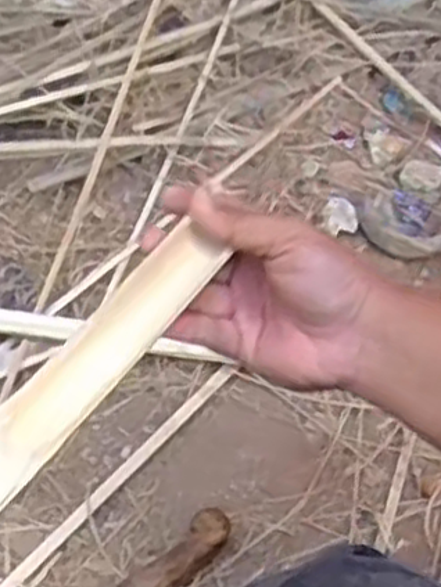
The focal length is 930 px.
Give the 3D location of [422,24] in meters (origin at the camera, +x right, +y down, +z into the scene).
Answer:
(0.256, -0.335, 1.248)

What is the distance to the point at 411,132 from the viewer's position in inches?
46.72

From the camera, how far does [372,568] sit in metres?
0.41

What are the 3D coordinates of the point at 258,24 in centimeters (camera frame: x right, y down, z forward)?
(4.9, -33.8, 125.7)

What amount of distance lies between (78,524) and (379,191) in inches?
20.78

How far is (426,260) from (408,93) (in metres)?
0.27

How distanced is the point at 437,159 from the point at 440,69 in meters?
0.14

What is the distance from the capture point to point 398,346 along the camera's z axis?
480 mm

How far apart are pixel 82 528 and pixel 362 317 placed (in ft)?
1.65

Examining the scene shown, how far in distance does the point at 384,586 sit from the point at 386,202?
2.478 feet

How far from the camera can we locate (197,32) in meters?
1.25

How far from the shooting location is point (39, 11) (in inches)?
51.53

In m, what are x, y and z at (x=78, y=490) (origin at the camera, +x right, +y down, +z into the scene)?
(-0.144, 0.199, 0.922)

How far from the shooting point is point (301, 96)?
1.21 metres

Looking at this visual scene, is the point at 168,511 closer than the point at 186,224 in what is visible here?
No

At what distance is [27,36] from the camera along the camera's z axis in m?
1.27

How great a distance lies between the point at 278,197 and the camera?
3.701 ft

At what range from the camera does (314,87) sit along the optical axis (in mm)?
1215

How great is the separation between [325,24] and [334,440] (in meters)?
0.60
